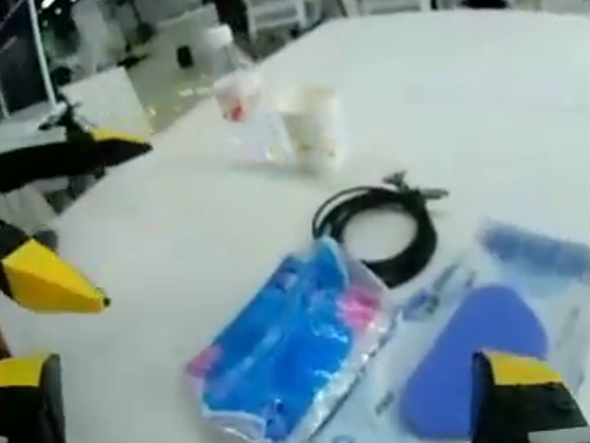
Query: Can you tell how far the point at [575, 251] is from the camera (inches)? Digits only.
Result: 8.0
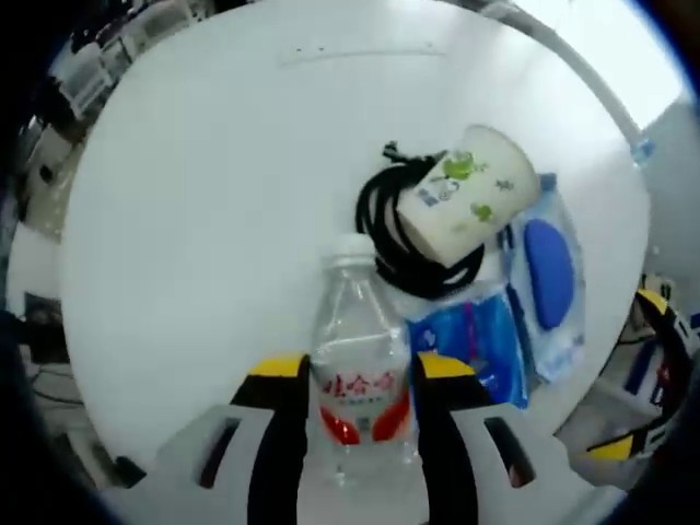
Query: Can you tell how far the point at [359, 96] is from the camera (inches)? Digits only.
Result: 8.1
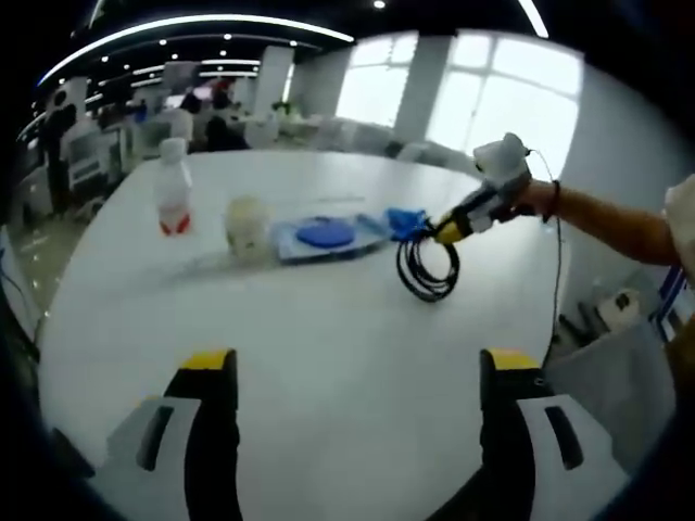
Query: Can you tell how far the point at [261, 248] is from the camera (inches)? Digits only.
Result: 12.1
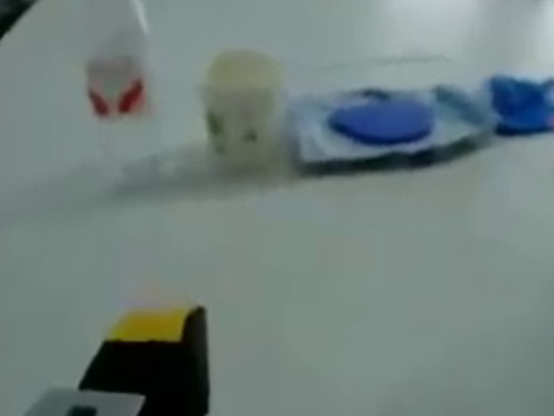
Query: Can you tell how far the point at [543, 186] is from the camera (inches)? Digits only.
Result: 12.7
